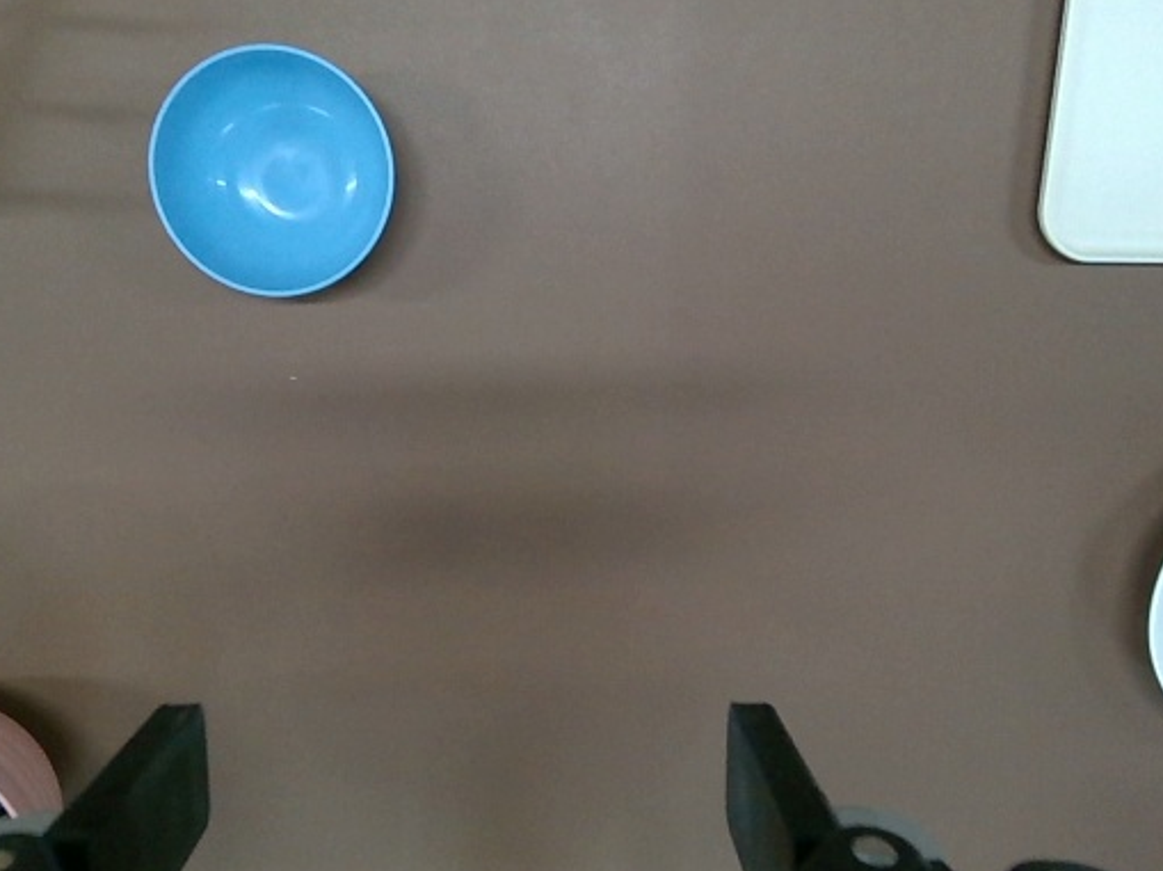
Determine the physical width of the blue bowl. (in centimetres)
I'd estimate 13.4 cm.
